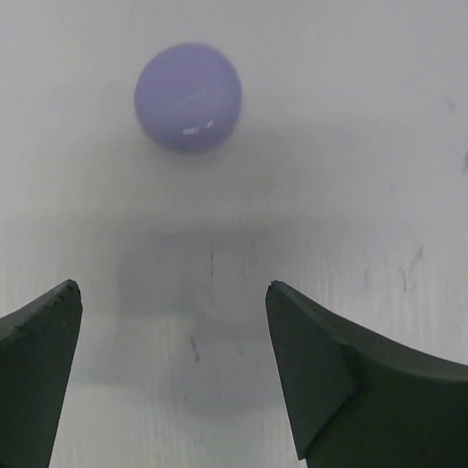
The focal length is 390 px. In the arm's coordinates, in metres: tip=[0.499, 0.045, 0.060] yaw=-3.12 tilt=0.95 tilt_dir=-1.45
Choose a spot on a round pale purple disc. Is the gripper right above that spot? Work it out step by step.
Round pale purple disc: at (187, 96)
Where the gripper would land: (186, 285)
Gap right in the image ≈ 0.002 m
Gap up in the image ≈ 0.084 m
Image right, in the arm's axes = (cos(yaw), sin(yaw)) = (cos(-3.12), sin(-3.12)) = (-1.000, -0.022)
Image up, in the arm's axes = (-sin(yaw), cos(yaw)) = (0.022, -1.000)
Move = gap right * image right + gap up * image up = 0.002 * (-1.000, -0.022) + 0.084 * (0.022, -1.000) = (0.000, -0.084) m
New position = tip + move = (0.499, 0.045) + (0.000, -0.084) = (0.499, -0.039) m
Distance to move = sqrt(0.000^2 + (-0.084)^2) = 0.084 m
Lined up (within 0.02 m)? 0.084 >= 0.02, so no
